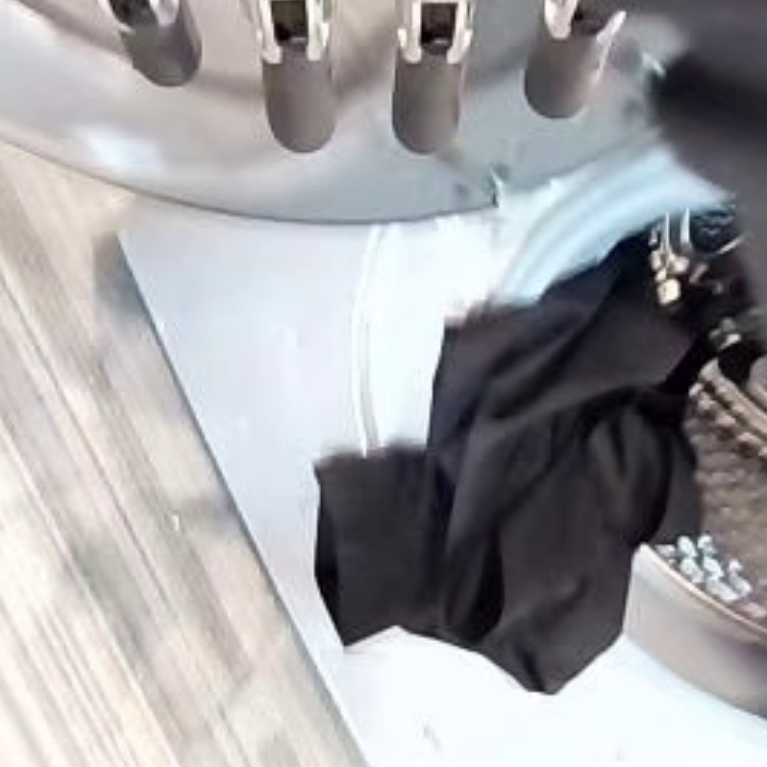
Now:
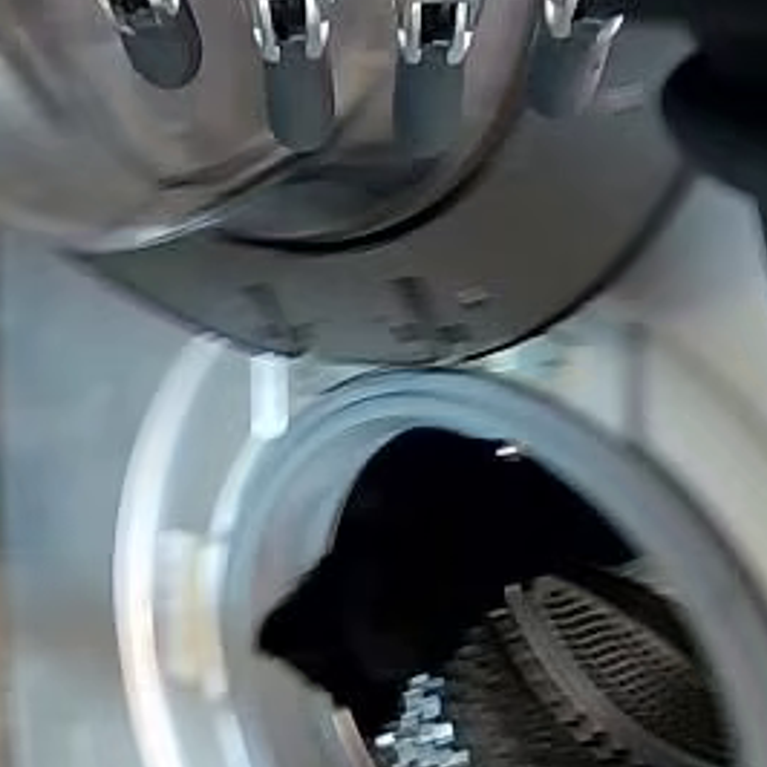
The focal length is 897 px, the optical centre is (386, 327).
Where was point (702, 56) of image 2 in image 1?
on the gripper
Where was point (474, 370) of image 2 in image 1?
hidden
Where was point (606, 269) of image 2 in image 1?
out of view
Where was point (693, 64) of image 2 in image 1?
on the gripper
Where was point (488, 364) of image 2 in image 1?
hidden
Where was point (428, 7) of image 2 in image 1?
on the gripper
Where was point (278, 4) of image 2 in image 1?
on the gripper
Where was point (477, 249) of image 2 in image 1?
out of view
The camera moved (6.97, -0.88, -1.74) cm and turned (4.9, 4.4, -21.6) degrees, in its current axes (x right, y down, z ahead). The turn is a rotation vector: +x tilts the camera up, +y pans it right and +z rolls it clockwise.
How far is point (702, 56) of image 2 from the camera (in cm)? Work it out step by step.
Match in image 1: it moves with the camera, so can't triangulate
Depth ~ 7.2 cm
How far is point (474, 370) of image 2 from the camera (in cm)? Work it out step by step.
Match in image 1: hidden, so can't triangulate
Depth ~ 40.6 cm
